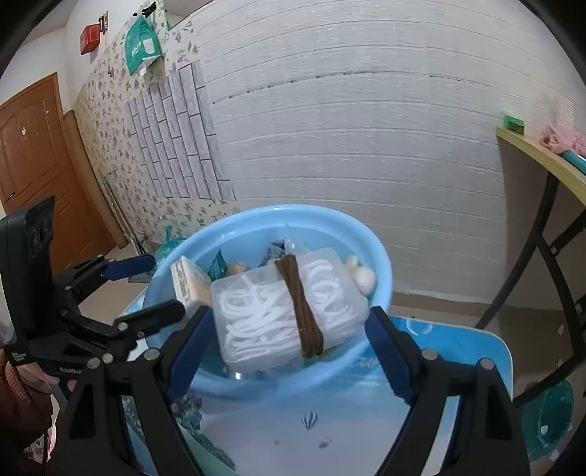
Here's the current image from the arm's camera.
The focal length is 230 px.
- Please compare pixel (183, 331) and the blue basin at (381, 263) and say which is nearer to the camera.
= pixel (183, 331)
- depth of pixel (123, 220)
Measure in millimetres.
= 1168
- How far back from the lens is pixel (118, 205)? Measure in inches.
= 44.0
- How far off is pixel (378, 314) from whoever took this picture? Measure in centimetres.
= 10.0
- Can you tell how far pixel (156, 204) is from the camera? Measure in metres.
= 1.167
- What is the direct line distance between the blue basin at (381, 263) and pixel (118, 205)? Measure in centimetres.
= 153.1
